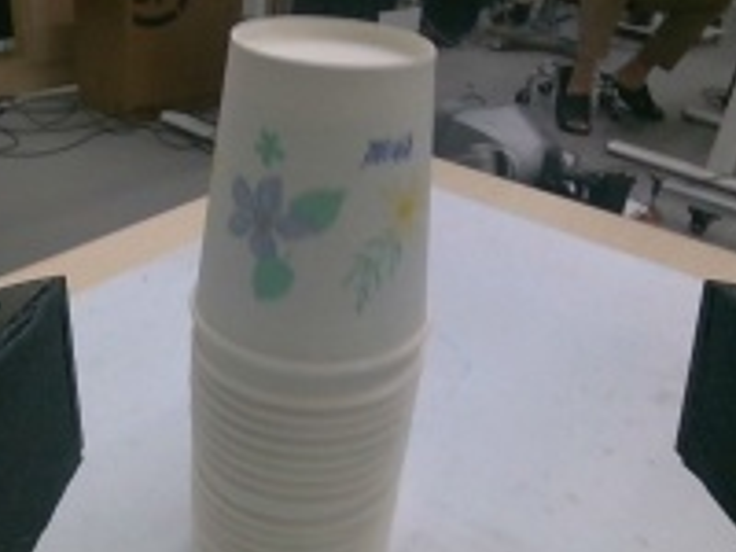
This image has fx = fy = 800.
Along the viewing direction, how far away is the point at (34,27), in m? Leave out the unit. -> 2.469
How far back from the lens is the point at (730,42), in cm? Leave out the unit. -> 388.0
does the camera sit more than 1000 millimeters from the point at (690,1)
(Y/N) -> Y.
